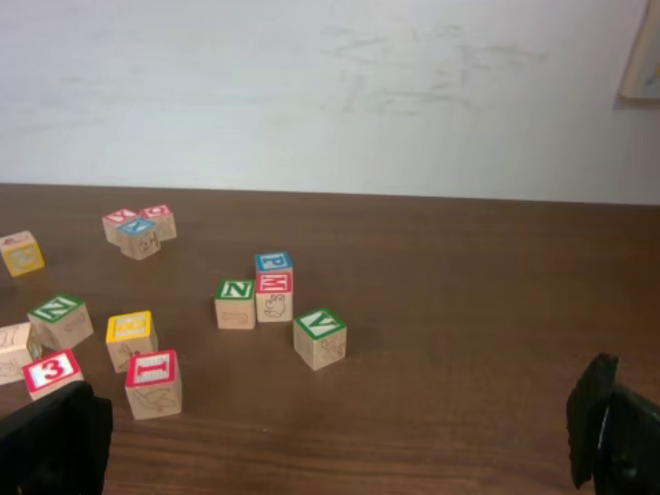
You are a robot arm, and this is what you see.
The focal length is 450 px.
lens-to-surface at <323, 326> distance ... 33 cm.
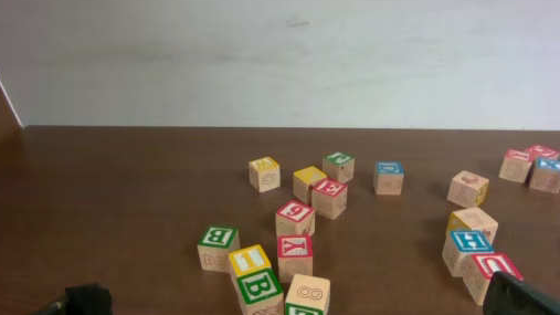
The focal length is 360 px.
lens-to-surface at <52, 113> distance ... 66 cm.
